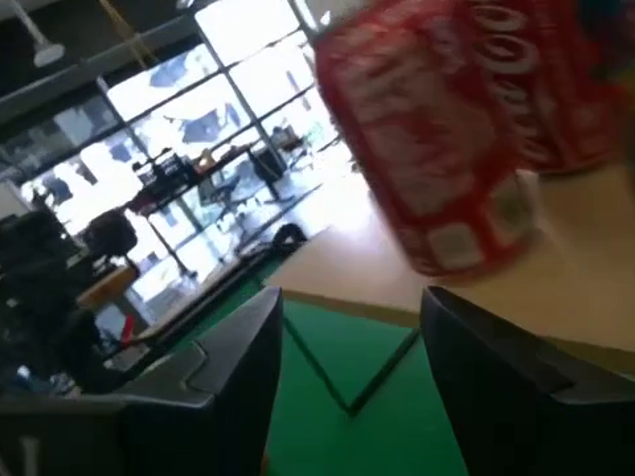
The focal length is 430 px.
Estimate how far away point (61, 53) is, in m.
3.254
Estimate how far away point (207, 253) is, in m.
3.444
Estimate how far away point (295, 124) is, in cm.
395.0
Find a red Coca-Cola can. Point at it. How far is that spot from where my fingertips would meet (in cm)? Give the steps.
Where the fingertips would meet: at (366, 312), depth ≈ 10.9 cm
Red Coca-Cola can: at (420, 117), depth ≈ 16.6 cm
Forward = object depth - fingertip depth = 16.6 - 10.9 = 5.7 cm
Right of the fingertips ≈ 2.7 cm
Down from the fingertips ≈ -6.7 cm
Straight-line distance = sqrt(forward^2 + right^2 + down^2) = sqrt(5.7^2 + 2.7^2 + (-6.7)^2) = 9.2 cm
